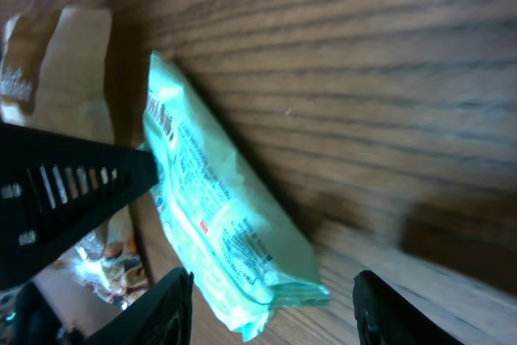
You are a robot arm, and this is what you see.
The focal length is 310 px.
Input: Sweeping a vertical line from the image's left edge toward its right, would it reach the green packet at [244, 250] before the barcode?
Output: No
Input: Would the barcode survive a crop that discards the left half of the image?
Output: No
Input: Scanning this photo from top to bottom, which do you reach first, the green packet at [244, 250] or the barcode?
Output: The barcode
